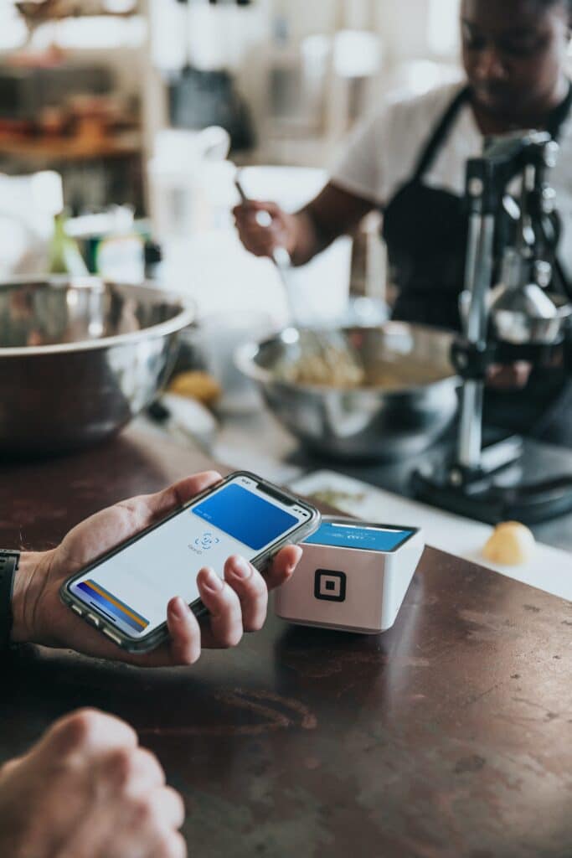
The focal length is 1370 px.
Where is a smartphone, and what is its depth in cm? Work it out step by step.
Pixel: (181, 556)
Opposite edges: (83, 617), (294, 497)
Span in the image = √((294 - 83)² + (617 - 497)²) = 243 px
Real span ≈ 13.0 cm
Depth = focal length × real span / span in the image = 1370 × 13.0 / 243 = 73.3 cm
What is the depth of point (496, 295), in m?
1.007
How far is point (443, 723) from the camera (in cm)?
69.3
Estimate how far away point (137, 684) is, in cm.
71.6
